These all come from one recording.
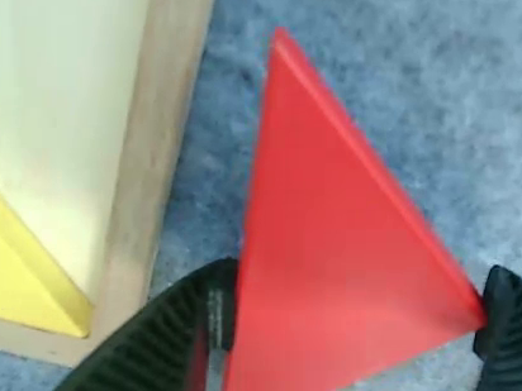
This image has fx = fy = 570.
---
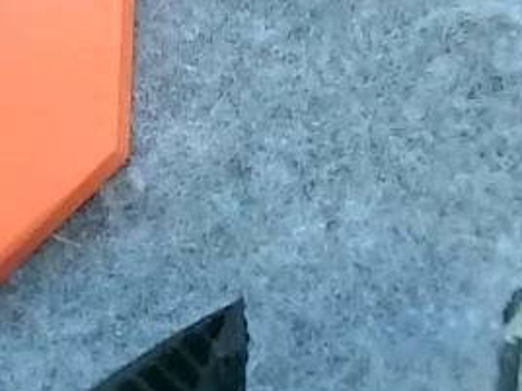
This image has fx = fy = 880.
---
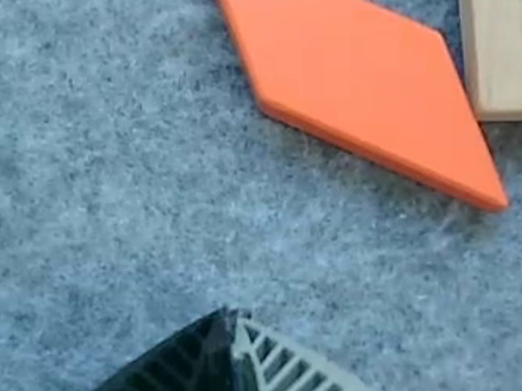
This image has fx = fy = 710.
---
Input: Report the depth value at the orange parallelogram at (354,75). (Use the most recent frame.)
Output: 12.7 cm
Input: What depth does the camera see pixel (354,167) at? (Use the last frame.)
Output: 13.3 cm
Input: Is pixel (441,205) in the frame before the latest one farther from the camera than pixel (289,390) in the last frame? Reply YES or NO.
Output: YES
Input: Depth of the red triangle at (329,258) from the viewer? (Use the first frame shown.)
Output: 10.0 cm
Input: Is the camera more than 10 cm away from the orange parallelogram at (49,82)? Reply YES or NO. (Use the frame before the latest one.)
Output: YES
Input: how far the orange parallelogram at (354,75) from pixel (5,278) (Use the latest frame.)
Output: 7.4 cm
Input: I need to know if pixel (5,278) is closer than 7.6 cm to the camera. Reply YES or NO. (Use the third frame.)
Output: NO
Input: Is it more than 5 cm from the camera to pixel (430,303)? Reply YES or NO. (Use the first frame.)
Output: YES
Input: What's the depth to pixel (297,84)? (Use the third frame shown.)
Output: 12.6 cm
